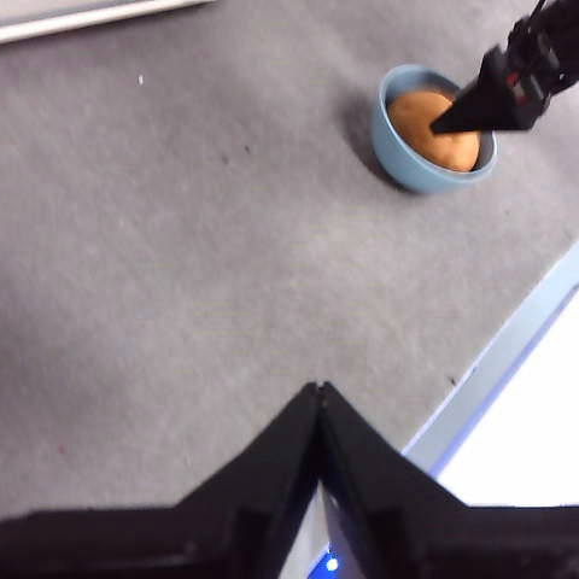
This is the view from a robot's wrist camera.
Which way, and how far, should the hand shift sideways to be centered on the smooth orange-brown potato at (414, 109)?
right by 83 mm
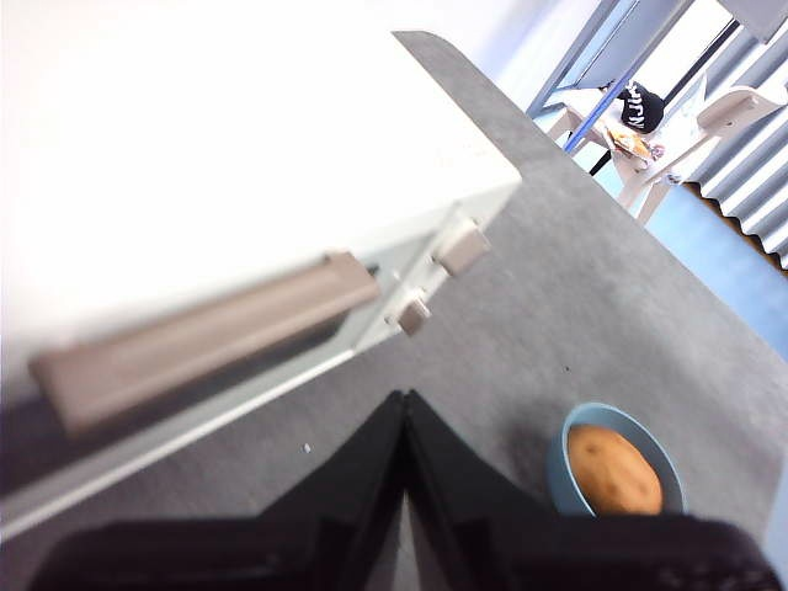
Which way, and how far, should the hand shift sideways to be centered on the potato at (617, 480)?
right by 167 mm
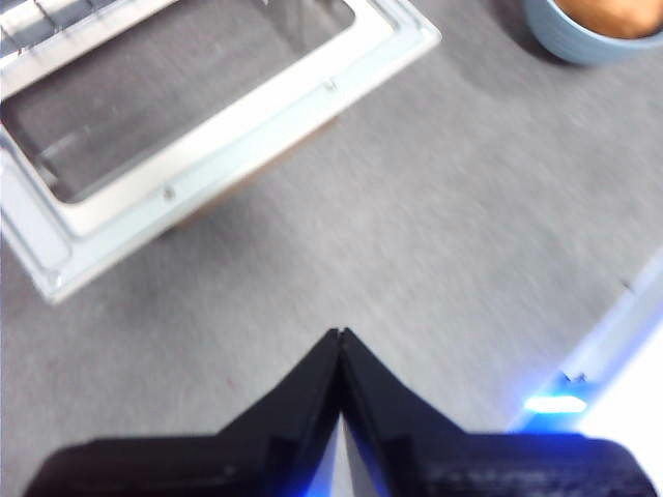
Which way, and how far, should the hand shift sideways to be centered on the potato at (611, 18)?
right by 196 mm
